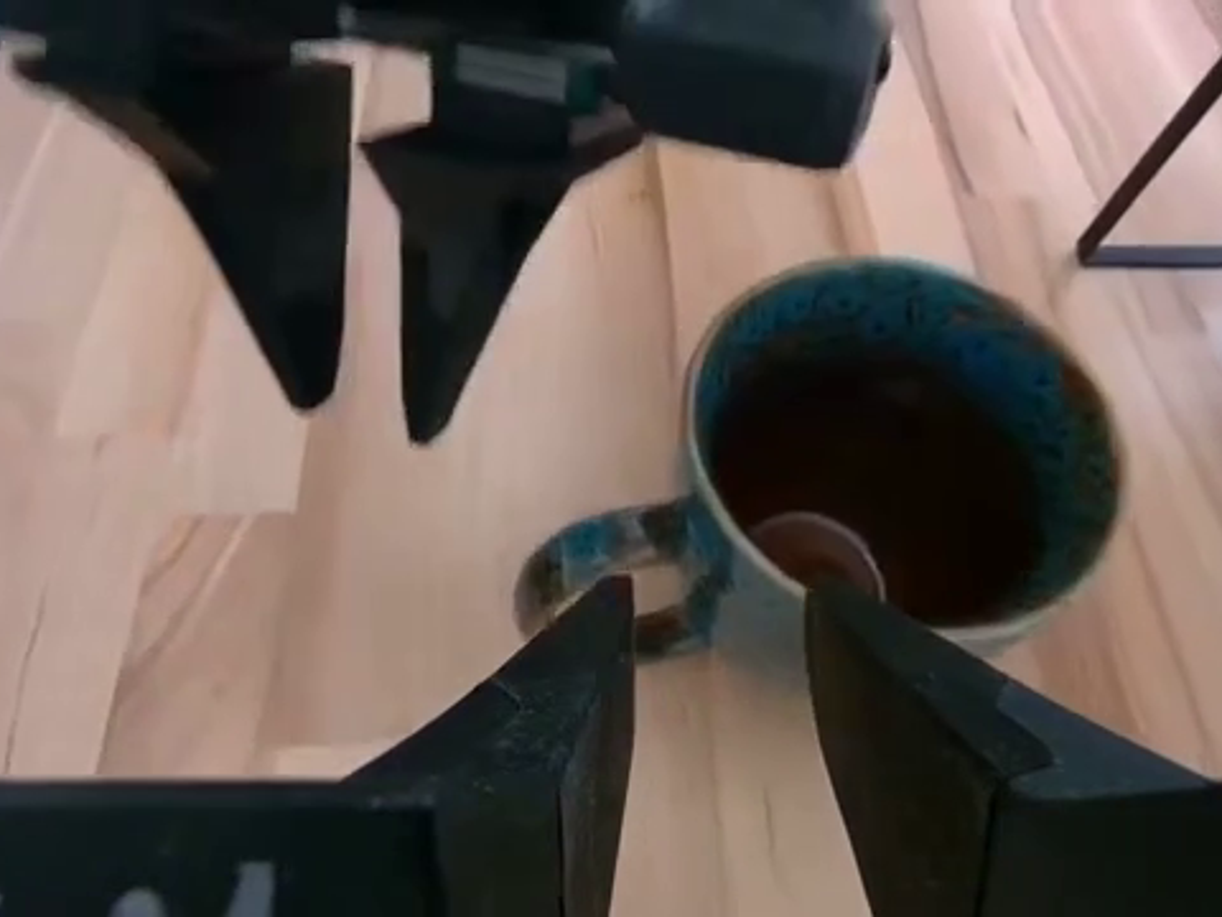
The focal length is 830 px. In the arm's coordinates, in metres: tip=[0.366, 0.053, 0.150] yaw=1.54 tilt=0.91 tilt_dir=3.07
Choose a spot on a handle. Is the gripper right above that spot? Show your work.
Handle: at (614, 543)
Where the gripper would land: (658, 808)
Error right in the image ≈ -0.015 m
Error up in the image ≈ 0.038 m
Image right, in the arm's axes = (cos(yaw), sin(yaw)) = (cos(1.54), sin(1.54)) = (0.031, 1.000)
Image up, in the arm's axes = (-sin(yaw), cos(yaw)) = (-1.000, 0.031)
Move = error right × image right + error up × image up = -0.015 × (0.031, 1.000) + 0.038 × (-1.000, 0.031) = (-0.038, -0.014) m
Target = tip + move = (0.366, 0.053) + (-0.038, -0.014) = (0.328, 0.039) m
Length of the move = √((-0.038)² + (-0.014)²) = 0.040 m
Lined up (within 0.02 m)? 0.040 ≥ 0.02, so no
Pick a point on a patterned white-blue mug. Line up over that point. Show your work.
Patterned white-blue mug: at (864, 314)
Where the gripper would land: (658, 808)
Error right in the image ≈ 0.048 m
Error up in the image ≈ 0.104 m
Image right, in the arm's axes = (cos(yaw), sin(yaw)) = (cos(1.54), sin(1.54)) = (0.031, 1.000)
Image up, in the arm's axes = (-sin(yaw), cos(yaw)) = (-1.000, 0.031)
Move = error right × image right + error up × image up = 0.048 × (0.031, 1.000) + 0.104 × (-1.000, 0.031) = (-0.103, 0.051) m
Target = tip + move = (0.366, 0.053) + (-0.103, 0.051) = (0.263, 0.104) m
Length of the move = √((-0.103)² + 0.051²) = 0.115 m
Lined up before the move (within 0.02 m)? 0.115 ≥ 0.02, so no
